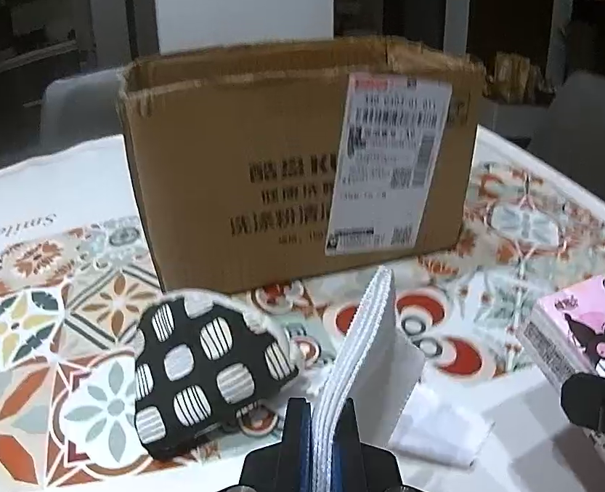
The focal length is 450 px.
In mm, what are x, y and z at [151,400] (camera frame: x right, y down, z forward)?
(-76, 75, 203)

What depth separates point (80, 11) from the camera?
136.1 cm

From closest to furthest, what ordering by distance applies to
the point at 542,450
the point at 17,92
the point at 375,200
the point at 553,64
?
1. the point at 542,450
2. the point at 375,200
3. the point at 553,64
4. the point at 17,92

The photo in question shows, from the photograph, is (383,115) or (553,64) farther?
(553,64)

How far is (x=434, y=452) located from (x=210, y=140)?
0.207 meters

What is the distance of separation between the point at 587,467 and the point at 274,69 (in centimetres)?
37.5

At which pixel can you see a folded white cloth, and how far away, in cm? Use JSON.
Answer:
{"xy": [372, 357], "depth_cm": 13.4}

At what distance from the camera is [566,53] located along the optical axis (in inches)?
90.71

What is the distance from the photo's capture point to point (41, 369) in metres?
0.253

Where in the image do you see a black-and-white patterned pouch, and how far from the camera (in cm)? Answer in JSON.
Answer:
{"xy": [208, 371], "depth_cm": 20.4}

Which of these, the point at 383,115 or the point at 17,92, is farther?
the point at 17,92

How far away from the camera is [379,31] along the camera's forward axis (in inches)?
134.63

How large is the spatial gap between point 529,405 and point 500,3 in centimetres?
275.0

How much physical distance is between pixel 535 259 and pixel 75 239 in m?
0.422

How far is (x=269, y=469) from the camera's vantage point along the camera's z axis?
0.081 metres

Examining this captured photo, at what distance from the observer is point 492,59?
2416 millimetres

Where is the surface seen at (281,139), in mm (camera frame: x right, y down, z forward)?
(-13, -63, 259)

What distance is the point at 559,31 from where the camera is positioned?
2.357m

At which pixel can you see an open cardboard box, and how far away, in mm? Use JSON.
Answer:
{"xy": [303, 168], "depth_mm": 273}

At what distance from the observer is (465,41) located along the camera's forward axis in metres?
2.357
